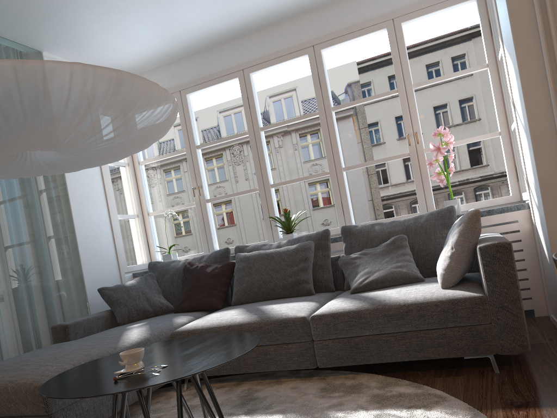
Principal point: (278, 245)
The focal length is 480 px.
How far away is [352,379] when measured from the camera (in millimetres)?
2727

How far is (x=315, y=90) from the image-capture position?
4194 millimetres

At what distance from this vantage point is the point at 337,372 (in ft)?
9.56

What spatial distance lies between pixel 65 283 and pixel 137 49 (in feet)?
7.11

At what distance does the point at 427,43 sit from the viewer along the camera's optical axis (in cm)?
5372

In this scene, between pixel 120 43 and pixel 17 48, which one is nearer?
pixel 17 48

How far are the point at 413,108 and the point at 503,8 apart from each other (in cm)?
109

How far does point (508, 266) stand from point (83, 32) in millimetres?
3587

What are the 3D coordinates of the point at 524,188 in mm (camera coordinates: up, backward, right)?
(1303, -10970, 5613)

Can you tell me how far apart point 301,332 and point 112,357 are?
1.07m

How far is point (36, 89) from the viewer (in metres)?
1.76

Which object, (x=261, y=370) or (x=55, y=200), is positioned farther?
(x=55, y=200)

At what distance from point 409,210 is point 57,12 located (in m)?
56.2

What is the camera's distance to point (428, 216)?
336cm

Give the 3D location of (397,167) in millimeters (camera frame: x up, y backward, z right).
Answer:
(9257, -57244, 14144)

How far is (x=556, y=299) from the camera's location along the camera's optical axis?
292cm

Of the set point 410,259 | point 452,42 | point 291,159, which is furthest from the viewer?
point 291,159

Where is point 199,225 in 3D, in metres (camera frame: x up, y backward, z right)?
(0.20, -4.70, -0.77)

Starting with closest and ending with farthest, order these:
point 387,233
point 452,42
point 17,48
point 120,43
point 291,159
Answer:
point 387,233 → point 17,48 → point 120,43 → point 452,42 → point 291,159

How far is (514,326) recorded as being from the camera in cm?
236

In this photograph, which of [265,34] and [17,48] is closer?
[17,48]

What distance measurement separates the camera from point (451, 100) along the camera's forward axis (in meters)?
53.4

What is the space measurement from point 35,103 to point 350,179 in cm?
5837
